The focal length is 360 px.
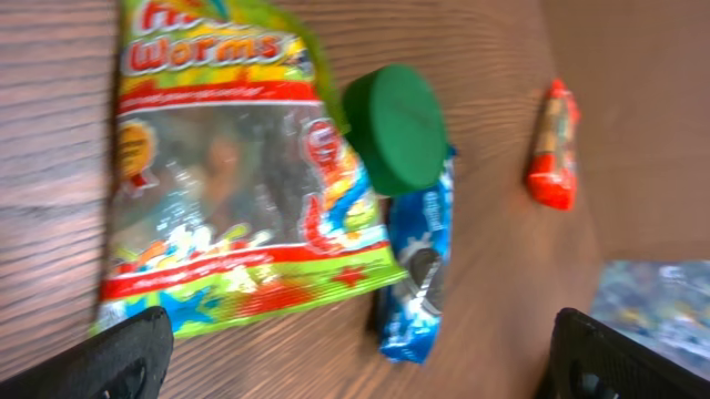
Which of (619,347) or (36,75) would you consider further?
(36,75)

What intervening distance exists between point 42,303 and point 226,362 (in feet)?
0.274

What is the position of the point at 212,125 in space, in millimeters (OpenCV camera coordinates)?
(-59, -31, 148)

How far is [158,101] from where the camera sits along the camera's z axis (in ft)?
0.484

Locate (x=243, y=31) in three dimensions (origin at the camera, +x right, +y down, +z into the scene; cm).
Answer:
(-5.2, -7.8, 16.6)

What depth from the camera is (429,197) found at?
280 mm

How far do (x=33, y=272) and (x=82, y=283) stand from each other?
0.016m

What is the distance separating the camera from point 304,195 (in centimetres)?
16.4

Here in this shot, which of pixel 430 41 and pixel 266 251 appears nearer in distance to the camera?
pixel 266 251

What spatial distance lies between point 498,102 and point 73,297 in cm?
51.0

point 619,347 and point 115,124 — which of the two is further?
point 115,124

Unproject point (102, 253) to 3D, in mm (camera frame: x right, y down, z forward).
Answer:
(-108, 23, 152)

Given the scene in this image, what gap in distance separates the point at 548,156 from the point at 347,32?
1.258 ft

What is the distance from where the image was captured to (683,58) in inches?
25.37

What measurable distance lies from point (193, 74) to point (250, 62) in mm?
24

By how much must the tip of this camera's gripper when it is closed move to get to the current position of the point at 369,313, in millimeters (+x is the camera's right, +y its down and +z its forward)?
(11, 48, 166)

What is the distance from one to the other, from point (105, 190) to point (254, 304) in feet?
0.270

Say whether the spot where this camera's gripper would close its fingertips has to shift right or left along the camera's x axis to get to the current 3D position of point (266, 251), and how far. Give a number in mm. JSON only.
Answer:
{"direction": "left", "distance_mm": 41}

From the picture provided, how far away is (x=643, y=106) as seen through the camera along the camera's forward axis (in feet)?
2.288

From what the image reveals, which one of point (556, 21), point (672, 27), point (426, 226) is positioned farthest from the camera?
point (556, 21)

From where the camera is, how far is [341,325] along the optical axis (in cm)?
24.0

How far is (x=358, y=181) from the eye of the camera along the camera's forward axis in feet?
0.556

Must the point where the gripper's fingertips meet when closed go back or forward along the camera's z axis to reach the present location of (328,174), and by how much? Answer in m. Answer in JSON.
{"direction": "forward", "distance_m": 0.067}

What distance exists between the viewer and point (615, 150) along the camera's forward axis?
74.7cm

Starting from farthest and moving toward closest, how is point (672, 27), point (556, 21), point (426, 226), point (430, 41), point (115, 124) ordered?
1. point (556, 21)
2. point (672, 27)
3. point (430, 41)
4. point (426, 226)
5. point (115, 124)

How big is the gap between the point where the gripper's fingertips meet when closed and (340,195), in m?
0.082

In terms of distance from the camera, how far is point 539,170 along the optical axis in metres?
0.515
